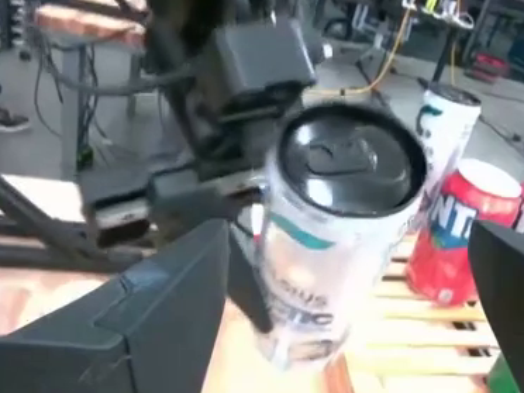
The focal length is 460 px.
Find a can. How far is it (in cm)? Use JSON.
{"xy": [328, 219], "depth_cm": 15.0}
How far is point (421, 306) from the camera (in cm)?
40.3
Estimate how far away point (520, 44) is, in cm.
537.6
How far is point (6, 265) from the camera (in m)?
0.529
